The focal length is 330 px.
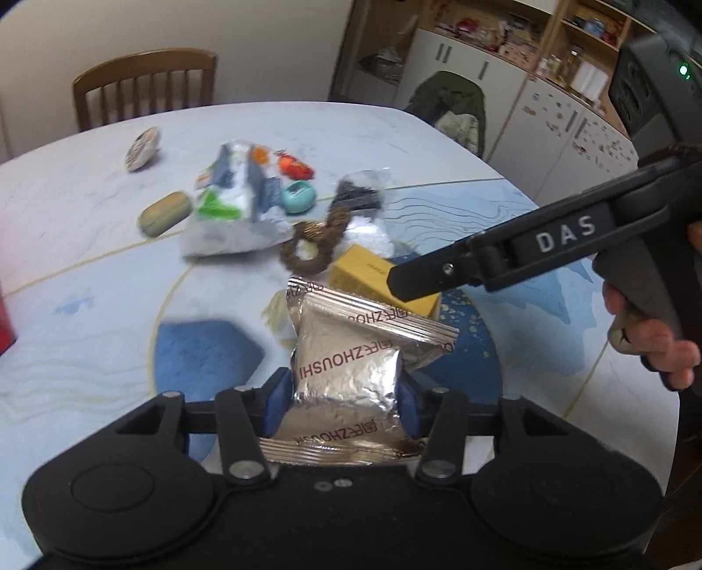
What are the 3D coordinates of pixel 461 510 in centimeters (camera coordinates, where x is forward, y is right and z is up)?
(4.8, 2.1, -3.9)

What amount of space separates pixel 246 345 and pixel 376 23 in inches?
128.60

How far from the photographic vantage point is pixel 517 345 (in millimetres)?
253

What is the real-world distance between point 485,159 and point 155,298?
2277 mm

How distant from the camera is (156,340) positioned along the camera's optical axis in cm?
18.4

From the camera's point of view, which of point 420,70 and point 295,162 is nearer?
point 295,162

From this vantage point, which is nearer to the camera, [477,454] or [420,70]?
[477,454]

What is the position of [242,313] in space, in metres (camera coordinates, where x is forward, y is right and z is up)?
(0.213, -0.069, -0.009)

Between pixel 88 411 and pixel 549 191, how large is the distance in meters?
2.199

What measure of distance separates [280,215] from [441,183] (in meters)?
0.257

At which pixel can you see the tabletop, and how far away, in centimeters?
(88,280), 19.3 centimeters

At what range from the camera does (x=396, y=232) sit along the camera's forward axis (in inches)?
12.21

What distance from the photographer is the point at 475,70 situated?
5.540 feet

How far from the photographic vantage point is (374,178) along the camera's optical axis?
36.4cm

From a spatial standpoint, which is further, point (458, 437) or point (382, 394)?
point (382, 394)

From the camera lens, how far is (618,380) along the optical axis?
0.257 meters

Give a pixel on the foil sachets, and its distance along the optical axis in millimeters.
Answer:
(351, 373), 147 millimeters

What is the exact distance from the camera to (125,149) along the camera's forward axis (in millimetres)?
312

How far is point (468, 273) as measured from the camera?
13.2 cm
